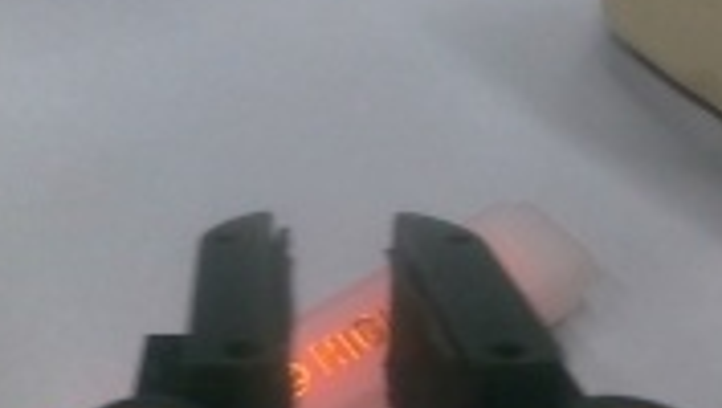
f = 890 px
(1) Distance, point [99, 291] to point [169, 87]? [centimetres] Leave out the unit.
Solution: 6.5
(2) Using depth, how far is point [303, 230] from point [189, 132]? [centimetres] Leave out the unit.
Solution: 4.2
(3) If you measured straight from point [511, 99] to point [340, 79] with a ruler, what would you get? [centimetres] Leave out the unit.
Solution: 4.2
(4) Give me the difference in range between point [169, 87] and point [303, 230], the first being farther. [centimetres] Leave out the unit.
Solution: 3.2
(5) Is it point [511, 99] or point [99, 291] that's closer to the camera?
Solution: point [99, 291]
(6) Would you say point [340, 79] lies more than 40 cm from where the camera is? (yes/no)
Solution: No
